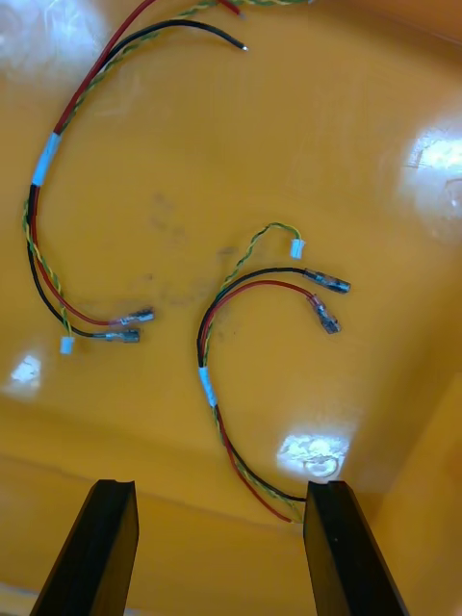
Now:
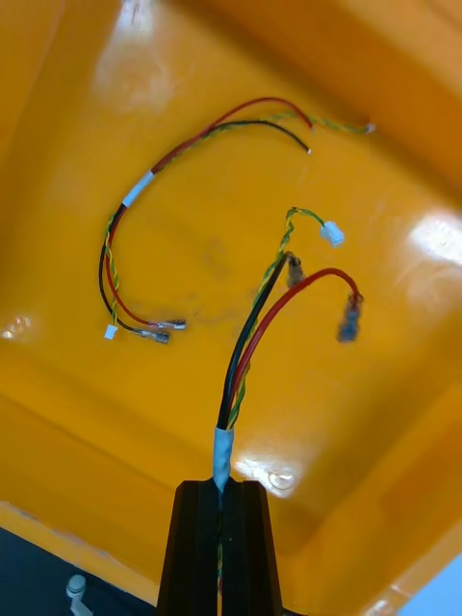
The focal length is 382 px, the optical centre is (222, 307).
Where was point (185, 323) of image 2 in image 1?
[152, 312]
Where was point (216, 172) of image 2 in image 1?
[134, 110]
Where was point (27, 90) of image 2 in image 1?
out of view
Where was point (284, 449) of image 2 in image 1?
[314, 432]
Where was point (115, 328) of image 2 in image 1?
[72, 339]
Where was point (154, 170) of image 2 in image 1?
[58, 130]
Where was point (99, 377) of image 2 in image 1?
[74, 401]
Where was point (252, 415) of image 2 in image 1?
[265, 401]
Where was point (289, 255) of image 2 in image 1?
moved
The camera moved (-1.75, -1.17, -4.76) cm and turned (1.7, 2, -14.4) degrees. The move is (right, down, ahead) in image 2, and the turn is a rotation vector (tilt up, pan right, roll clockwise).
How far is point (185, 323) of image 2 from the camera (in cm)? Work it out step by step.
Same point in image 1: (152, 312)
Lens distortion: small
Corrected for the turn = (152, 312) rotated by (-1.7, -2, 14.4) degrees = (138, 304)
Shift in x = 138 − 185 = -47 px
Pixels from centre = 138 − 222 = -84 px
Depth = (focal length × move right − pixels from centre × move ahead) / shift = (382 × (-1.75) − (-84) × (-4.76)) / (-47) = (-668.5 − 399.84) / (-47) = -1068.34 / (-47) = 22.7 cm
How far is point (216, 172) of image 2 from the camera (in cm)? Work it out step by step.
Same point in image 1: (134, 110)
Lens distortion: small
Corrected for the turn = (134, 110) rotated by (-1.7, -2, 14.4) degrees = (172, 106)
Shift in y = 106 − 172 = -66 px
Pixels from centre = 106 − 307 = -201 px
Depth = (focal length × move down − pixels from centre × move ahead) / shift = (382 × (-1.17) − (-201) × (-4.76)) / (-66) = (-446.94 − 956.76) / (-66) = -1403.7 / (-66) = 21.3 cm
